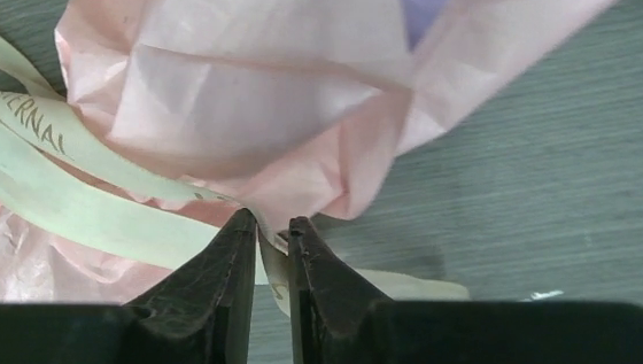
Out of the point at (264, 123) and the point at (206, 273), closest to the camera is the point at (206, 273).
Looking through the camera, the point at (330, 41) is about 0.129 m away.
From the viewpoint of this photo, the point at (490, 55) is 0.169 m away.
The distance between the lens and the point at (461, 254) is 0.225 m.
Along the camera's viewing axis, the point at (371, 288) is 0.093 m out.
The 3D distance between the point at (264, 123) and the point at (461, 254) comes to 0.120 m.
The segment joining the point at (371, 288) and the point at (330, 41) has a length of 0.067 m.
